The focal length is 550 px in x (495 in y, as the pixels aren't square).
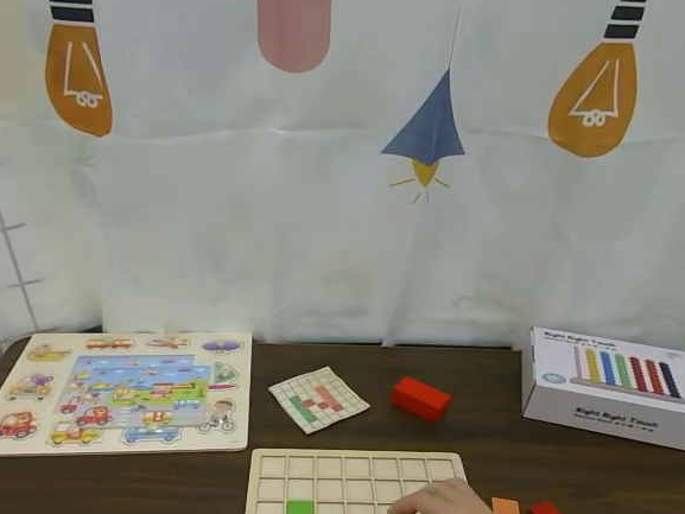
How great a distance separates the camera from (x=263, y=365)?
2.324ft

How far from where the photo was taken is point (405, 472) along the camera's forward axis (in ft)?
1.832

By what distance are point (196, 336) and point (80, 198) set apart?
0.810 feet

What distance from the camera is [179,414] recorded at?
60.5 centimetres

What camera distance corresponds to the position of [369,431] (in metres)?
0.619

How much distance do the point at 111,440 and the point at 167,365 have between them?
13.9cm

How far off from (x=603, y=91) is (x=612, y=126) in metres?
0.044

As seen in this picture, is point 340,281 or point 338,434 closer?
point 338,434

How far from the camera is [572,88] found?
23.39 inches

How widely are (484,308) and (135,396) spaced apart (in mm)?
483

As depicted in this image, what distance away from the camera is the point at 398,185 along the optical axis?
25.94 inches

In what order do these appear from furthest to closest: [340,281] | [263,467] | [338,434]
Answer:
[340,281] → [338,434] → [263,467]

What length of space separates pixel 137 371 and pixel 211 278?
0.161 m

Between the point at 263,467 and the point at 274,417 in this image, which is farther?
the point at 274,417

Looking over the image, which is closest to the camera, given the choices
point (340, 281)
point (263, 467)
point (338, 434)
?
point (263, 467)

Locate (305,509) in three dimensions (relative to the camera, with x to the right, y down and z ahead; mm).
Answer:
(-36, 273, 511)

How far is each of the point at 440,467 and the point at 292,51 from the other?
0.503 m

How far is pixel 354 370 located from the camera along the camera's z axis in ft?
2.363

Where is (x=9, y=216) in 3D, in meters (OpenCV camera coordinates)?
(-0.404, -0.055, 0.650)

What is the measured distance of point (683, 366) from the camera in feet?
2.198

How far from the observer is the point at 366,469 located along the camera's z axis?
55.9cm

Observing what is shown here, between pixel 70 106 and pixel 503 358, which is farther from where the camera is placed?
pixel 503 358

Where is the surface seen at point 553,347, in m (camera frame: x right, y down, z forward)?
(0.260, 0.126, 0.690)
